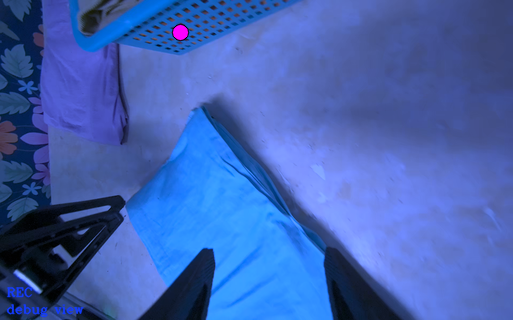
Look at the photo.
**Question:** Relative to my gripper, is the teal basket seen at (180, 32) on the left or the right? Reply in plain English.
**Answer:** For the teal basket seen at (180, 32), it's left.

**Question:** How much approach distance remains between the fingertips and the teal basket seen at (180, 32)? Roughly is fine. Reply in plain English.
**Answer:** The teal basket seen at (180, 32) is 0.17 m ahead.

